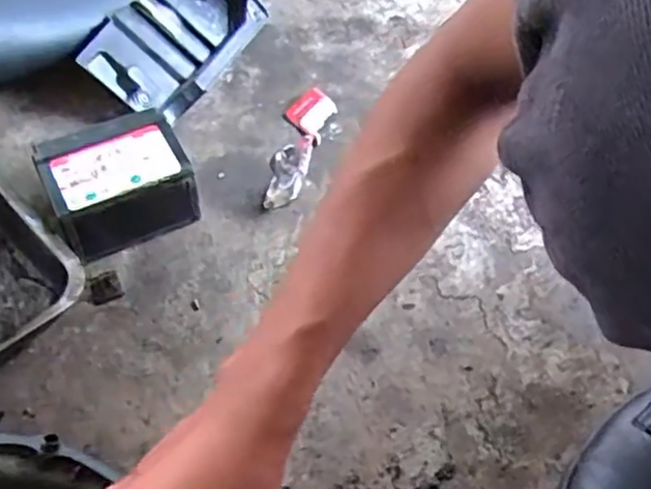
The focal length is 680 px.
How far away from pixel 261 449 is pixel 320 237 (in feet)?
0.36

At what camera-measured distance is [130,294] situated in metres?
0.54

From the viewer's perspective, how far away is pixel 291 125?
0.65m

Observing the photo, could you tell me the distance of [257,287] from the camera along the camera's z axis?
0.55 m

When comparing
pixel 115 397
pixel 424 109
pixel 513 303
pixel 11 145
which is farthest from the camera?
pixel 11 145

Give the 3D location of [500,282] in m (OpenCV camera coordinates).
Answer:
(0.145, 0.031, 0.563)

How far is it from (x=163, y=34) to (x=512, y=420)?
487 mm

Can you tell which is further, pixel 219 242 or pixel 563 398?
pixel 219 242

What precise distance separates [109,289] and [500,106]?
1.097 feet

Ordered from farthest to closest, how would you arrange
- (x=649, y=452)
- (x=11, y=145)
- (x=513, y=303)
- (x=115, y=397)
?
1. (x=11, y=145)
2. (x=513, y=303)
3. (x=115, y=397)
4. (x=649, y=452)

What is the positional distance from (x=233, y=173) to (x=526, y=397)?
0.31 meters

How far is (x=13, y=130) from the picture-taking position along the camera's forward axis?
636mm

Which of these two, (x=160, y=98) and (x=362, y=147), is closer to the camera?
(x=362, y=147)

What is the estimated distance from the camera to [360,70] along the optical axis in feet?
2.31

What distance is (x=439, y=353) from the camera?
0.53 metres

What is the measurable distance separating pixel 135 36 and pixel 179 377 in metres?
0.34

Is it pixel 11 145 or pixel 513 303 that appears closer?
pixel 513 303

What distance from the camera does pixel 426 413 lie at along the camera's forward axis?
0.50 metres

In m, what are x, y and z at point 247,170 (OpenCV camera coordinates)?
(-0.072, -0.069, 0.622)

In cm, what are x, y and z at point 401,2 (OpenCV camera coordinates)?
(8.8, -28.2, 77.7)

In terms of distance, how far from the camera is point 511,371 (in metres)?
0.52

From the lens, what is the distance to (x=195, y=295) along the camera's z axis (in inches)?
21.31

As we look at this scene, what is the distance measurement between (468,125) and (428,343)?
21.6 cm
